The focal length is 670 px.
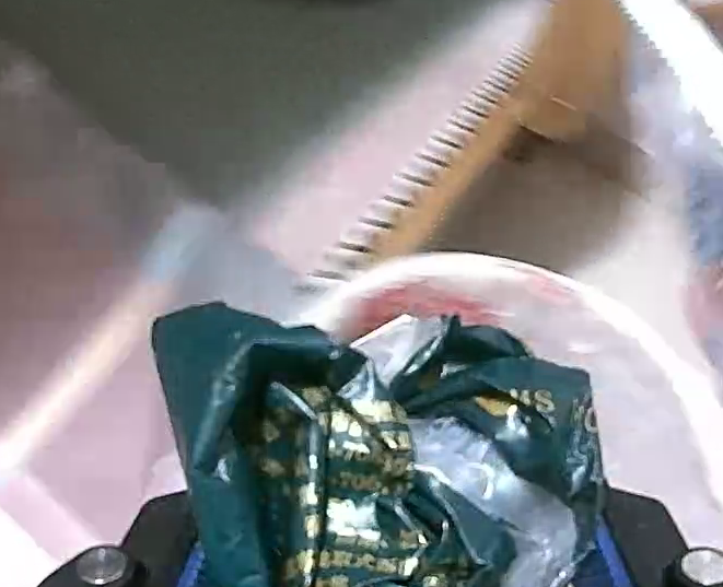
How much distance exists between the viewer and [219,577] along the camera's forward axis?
8.4cm

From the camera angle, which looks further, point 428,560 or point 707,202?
point 707,202

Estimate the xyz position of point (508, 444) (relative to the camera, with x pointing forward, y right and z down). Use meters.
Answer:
(0.092, 0.021, 0.022)

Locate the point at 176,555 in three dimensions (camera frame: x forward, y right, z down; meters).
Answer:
(0.084, -0.025, 0.036)

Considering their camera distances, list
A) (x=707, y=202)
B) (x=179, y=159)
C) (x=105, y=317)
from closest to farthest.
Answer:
(x=707, y=202) → (x=105, y=317) → (x=179, y=159)

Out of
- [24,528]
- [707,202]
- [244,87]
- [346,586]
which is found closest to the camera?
[346,586]

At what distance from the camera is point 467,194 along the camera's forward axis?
0.609 meters

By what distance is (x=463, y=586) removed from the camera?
3.23 inches

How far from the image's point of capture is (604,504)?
0.092 meters

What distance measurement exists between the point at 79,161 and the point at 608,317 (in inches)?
13.63

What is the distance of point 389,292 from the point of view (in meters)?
0.319

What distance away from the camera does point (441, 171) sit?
0.559m

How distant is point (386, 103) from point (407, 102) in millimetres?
23

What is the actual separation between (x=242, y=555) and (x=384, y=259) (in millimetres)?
404

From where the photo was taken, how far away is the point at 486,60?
2.227ft

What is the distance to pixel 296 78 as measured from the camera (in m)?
0.558

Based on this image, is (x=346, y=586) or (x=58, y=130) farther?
(x=58, y=130)

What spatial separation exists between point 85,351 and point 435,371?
0.931 ft

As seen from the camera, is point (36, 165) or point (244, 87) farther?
point (244, 87)

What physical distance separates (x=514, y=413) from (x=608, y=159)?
50.48 inches

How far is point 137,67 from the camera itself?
0.514 metres

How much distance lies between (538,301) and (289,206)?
188mm

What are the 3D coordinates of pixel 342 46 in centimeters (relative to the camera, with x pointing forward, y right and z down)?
(61.3, -2.0, -23.6)
